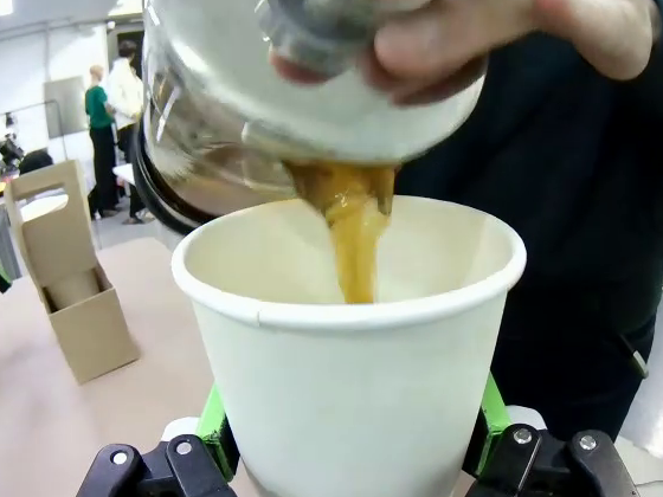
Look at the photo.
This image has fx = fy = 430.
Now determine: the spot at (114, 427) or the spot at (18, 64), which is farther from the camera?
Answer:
The spot at (18, 64).
